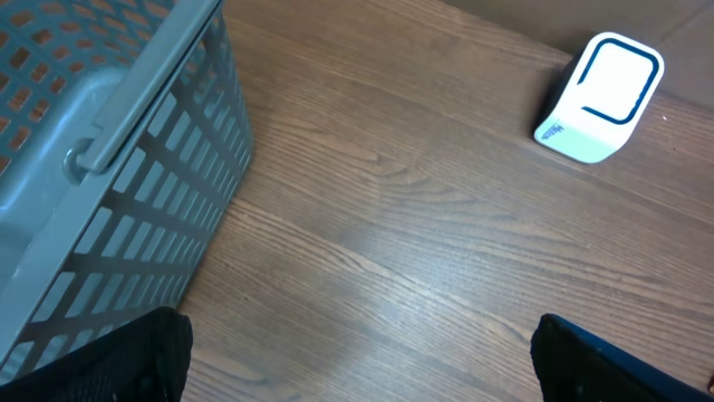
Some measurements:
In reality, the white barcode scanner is 3.7 inches wide.
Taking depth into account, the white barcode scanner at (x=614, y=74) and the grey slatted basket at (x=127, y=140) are 18.9 inches apart.
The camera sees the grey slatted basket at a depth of 6.4 inches.
